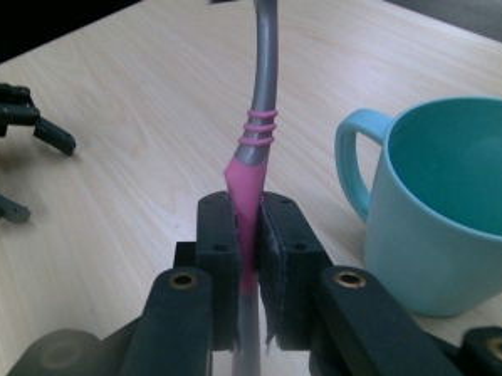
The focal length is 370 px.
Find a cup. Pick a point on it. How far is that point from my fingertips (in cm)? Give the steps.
Where the fingertips would meet: pixel (239, 229), depth: about 11.2 cm
Cup: pixel (462, 210), depth: about 21.8 cm
Forward = object depth - fingertip depth = 21.8 - 11.2 = 10.6 cm
Right of the fingertips: about 14.3 cm
Down from the fingertips: about -0.3 cm
Total distance = sqrt(forward^2 + right^2 + down^2) = sqrt(10.6^2 + 14.3^2 + (-0.3)^2) = 17.8 cm
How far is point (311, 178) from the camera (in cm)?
29.4
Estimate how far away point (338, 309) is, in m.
0.063
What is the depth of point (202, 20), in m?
0.483
